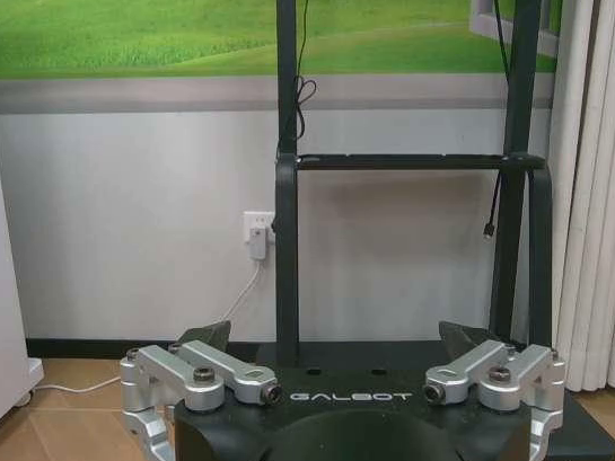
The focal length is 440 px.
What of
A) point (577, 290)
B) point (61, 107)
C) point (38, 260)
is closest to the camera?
point (577, 290)

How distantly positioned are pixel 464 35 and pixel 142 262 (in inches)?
39.95

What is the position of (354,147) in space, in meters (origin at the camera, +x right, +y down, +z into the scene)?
(0.121, -0.213, 1.122)

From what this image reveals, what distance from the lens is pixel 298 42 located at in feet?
3.506

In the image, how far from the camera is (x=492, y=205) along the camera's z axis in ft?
3.405

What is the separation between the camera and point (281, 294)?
896 millimetres

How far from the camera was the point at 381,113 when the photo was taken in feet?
3.607

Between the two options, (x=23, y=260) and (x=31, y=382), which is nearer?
(x=31, y=382)

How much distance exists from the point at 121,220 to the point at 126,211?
31 mm

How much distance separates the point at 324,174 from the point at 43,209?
0.765 metres

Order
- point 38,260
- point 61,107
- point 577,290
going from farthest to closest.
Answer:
point 38,260 > point 61,107 > point 577,290

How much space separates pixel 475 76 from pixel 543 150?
25.4cm

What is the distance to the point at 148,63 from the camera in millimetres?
1094

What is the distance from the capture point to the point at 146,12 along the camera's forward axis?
106.8 centimetres

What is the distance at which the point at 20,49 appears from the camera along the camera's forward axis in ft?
3.602

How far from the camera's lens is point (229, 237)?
3.893 ft

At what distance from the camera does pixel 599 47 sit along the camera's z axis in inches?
36.11

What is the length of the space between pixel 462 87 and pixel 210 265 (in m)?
0.798

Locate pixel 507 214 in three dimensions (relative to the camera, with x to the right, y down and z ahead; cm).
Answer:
(47.0, -3.7, 102.6)

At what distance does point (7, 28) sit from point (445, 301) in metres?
1.323

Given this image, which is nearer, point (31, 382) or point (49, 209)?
point (31, 382)

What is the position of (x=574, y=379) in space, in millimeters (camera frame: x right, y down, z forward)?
(644, 360, 1043)

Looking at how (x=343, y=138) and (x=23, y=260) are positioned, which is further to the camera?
(x=23, y=260)
